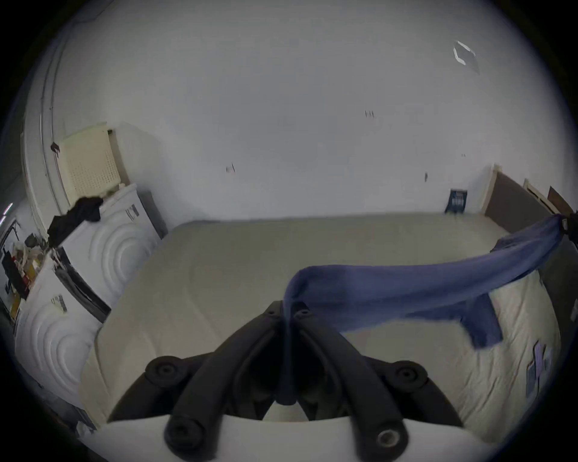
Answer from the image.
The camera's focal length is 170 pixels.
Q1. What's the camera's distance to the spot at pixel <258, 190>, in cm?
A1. 82.6 centimeters

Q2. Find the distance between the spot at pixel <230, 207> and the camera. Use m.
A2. 0.902 meters

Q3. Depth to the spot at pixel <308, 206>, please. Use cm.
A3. 85.8 centimeters

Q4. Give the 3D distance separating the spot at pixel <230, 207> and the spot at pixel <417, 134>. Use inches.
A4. 40.7 inches

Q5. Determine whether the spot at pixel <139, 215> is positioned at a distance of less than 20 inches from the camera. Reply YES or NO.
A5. NO

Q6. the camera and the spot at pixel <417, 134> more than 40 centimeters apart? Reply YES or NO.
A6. YES

